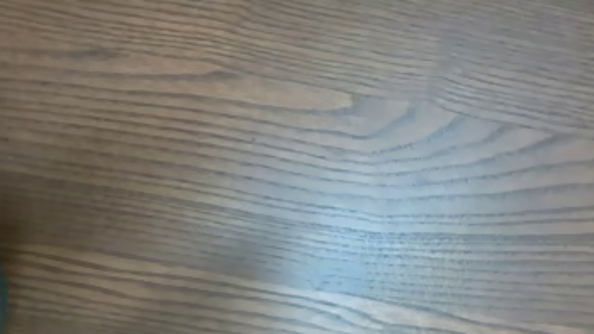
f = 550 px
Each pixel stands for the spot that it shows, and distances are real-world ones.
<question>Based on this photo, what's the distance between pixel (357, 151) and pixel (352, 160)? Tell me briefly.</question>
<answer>Roughly 0.006 meters in a straight line.</answer>
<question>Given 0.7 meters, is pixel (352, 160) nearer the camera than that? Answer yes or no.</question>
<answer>Yes</answer>
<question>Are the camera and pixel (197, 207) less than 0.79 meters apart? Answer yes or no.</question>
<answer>Yes</answer>
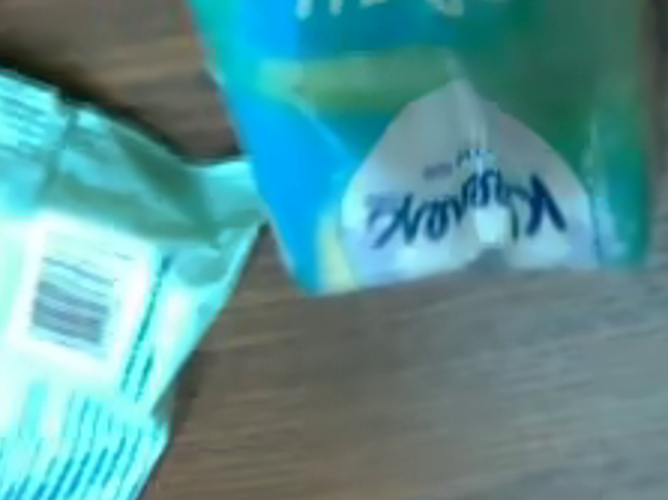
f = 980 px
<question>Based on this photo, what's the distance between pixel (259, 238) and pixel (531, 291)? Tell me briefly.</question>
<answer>Roughly 0.045 meters in a straight line.</answer>
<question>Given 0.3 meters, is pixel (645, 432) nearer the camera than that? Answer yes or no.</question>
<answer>Yes</answer>
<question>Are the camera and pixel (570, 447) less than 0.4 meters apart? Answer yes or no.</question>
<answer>Yes</answer>
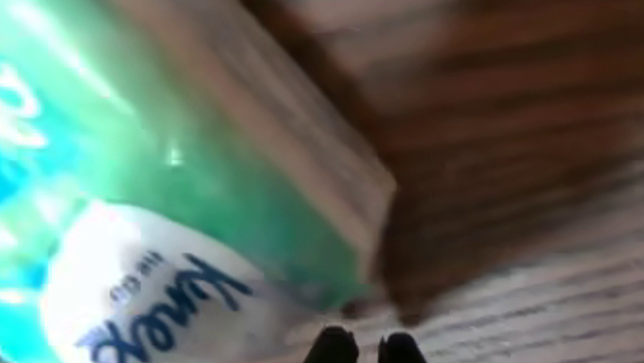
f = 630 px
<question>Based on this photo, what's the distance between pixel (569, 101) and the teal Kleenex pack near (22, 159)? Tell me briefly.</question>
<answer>Roughly 0.066 meters in a straight line.</answer>
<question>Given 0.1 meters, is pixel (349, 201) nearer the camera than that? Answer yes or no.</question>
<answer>Yes</answer>
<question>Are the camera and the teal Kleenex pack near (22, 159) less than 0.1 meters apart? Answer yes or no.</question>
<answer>Yes</answer>
